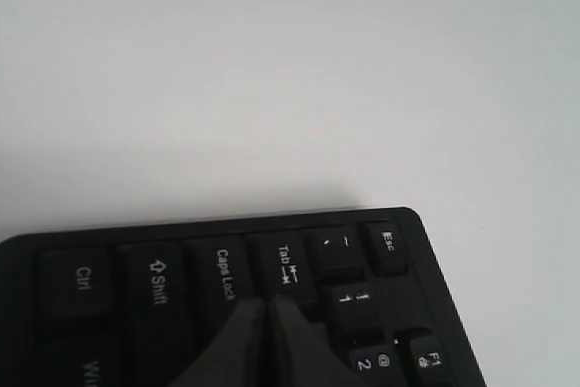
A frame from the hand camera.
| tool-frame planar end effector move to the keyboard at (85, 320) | 4.4 centimetres left / 0.7 centimetres up |
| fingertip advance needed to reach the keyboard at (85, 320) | 0.6 centimetres |
